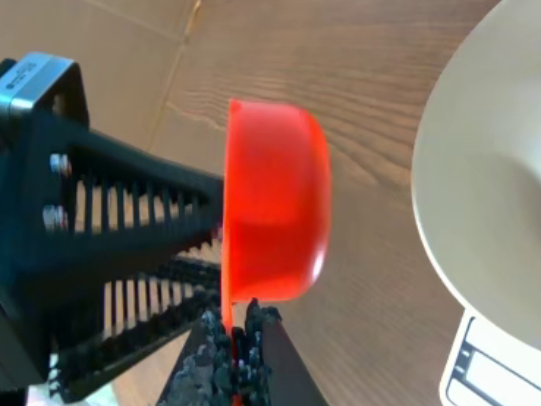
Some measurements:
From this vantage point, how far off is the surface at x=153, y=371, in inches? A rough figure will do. I'd say 26in.
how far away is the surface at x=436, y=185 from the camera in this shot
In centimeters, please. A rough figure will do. 25cm.
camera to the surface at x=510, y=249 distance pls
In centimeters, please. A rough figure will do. The surface at x=510, y=249 sits about 25cm away.
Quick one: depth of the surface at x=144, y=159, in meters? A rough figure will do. Somewhere near 0.15m.
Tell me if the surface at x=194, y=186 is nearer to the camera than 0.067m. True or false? false
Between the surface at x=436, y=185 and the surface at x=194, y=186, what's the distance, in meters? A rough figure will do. I get 0.14m.
